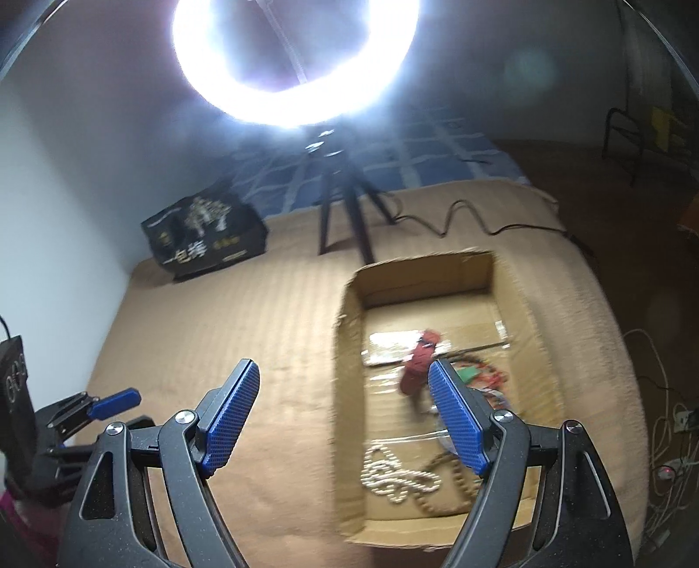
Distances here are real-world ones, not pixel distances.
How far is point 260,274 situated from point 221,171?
2.848ft

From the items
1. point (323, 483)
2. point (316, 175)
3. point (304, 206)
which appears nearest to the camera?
point (323, 483)

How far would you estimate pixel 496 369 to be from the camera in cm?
23.1

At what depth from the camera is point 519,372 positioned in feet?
0.701

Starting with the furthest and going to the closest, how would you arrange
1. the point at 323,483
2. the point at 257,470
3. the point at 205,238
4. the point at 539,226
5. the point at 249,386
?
the point at 205,238, the point at 539,226, the point at 257,470, the point at 323,483, the point at 249,386

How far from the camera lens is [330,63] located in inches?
7.66

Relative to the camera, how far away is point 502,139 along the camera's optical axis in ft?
4.176

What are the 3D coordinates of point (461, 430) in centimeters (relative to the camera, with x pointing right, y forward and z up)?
(3.9, 7.6, -4.7)

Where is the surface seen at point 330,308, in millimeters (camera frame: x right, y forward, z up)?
(-19, 352, -24)

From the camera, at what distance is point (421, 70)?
40.79 inches

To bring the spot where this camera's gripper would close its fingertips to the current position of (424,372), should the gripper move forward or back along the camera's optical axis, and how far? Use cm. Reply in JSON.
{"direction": "forward", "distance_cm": 7.7}

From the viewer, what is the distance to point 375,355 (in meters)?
0.283

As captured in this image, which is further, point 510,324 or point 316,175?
point 316,175

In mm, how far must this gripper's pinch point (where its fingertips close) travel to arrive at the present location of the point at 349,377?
120

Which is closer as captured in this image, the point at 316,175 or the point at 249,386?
the point at 249,386

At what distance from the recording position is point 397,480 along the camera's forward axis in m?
0.187

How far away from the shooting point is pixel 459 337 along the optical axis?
267 mm

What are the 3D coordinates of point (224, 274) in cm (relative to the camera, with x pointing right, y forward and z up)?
(-22.7, 47.4, 3.1)

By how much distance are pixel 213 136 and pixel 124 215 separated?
586mm

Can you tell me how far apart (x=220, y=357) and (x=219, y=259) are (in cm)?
20.7

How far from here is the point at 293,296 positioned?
385 mm

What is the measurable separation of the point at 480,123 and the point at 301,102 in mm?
1534

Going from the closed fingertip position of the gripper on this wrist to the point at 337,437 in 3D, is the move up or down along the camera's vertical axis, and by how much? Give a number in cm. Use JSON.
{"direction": "down", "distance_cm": 7.8}

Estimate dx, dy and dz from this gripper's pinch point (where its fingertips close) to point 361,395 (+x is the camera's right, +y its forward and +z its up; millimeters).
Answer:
(16, 121, -67)

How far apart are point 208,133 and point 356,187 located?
1.022 meters

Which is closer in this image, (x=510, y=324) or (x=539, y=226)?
(x=510, y=324)

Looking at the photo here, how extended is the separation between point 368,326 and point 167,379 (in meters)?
0.328
